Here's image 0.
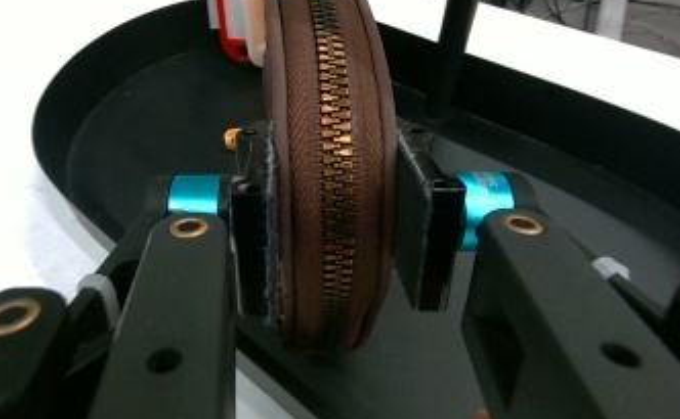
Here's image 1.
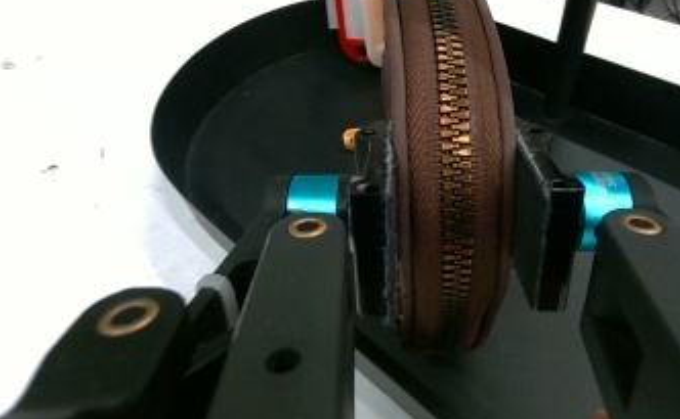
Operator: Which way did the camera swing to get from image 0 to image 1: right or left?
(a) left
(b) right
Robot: (a)
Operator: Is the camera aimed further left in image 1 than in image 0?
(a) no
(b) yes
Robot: (b)
